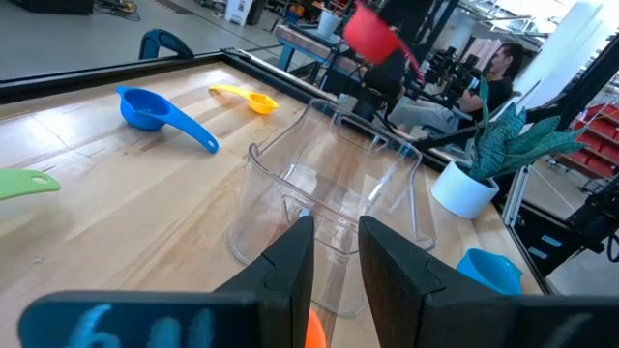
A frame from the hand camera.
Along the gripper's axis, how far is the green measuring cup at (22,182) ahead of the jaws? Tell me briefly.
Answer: 0.124 m.
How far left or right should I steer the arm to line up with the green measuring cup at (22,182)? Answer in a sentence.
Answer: It comes to 0.231 m to the left.
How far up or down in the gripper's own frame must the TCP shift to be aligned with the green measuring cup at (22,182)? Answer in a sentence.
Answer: You'd move 0.029 m down.
